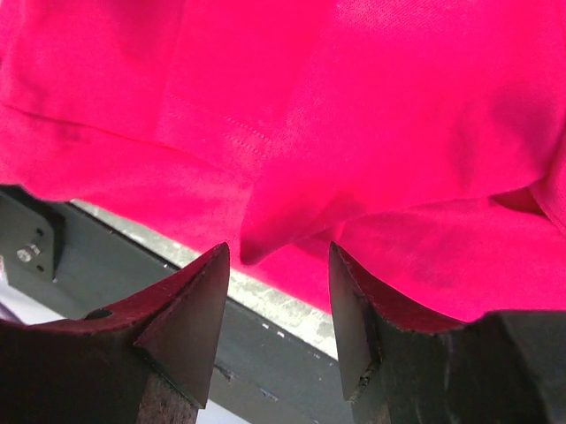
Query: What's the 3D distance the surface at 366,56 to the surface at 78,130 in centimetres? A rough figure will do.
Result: ~14 centimetres
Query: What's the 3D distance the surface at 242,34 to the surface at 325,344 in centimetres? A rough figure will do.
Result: ~17 centimetres
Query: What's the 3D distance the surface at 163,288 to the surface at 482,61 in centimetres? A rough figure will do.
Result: ~11 centimetres
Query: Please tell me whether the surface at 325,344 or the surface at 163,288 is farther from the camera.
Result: the surface at 325,344
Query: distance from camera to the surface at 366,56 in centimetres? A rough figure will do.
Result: ~11 centimetres
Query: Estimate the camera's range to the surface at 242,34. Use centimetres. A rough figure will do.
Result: ~13 centimetres
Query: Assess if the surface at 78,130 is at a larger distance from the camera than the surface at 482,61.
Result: yep
